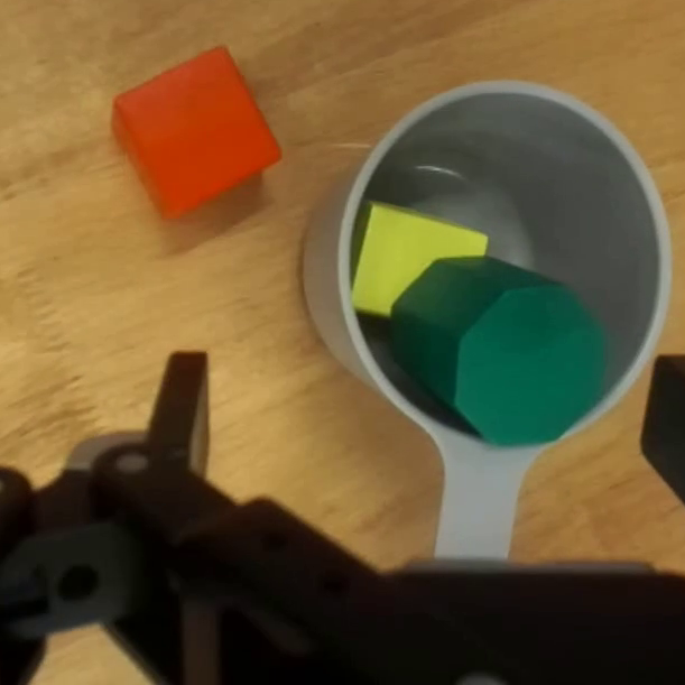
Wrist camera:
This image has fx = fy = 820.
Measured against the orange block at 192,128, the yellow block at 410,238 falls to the right in the image.
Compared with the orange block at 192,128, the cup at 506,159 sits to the right in the photo.
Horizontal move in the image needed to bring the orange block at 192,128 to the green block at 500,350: right.
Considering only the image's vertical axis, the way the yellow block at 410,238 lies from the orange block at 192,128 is down.
